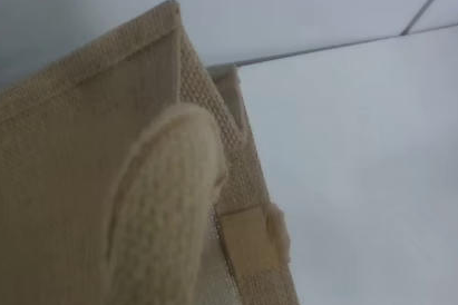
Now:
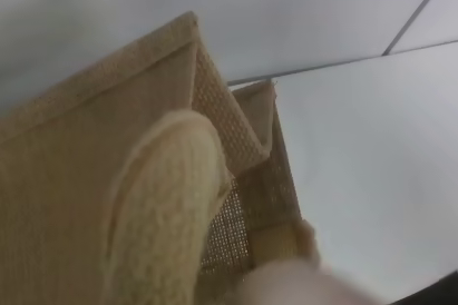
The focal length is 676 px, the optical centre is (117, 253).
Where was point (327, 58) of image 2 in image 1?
[341, 38]
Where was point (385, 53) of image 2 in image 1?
[401, 34]
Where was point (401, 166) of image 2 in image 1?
[416, 152]
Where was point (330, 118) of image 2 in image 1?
[343, 101]
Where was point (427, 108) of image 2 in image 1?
[444, 92]
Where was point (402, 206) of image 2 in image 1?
[417, 194]
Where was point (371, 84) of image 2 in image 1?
[387, 65]
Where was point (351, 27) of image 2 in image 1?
[367, 6]
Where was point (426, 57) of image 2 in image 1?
[444, 38]
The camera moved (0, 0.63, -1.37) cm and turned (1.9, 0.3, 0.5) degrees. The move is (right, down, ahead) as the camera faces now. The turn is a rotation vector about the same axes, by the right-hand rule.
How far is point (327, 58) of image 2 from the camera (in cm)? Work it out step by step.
In image 1: (341, 38)
Lens distortion: small
Corrected for the turn = (341, 38) rotated by (-1.9, -0.3, -0.5) degrees = (333, 61)
Parallax in x = 333 - 327 = 6 px, too small to triangulate
Depth ≈ 50.0 cm
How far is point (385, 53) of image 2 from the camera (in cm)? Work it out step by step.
In image 1: (401, 34)
Lens distortion: small
Corrected for the turn = (401, 34) rotated by (-1.9, -0.3, -0.5) degrees = (392, 57)
Parallax in x = 392 - 385 = 7 px, too small to triangulate
Depth ≈ 51.0 cm
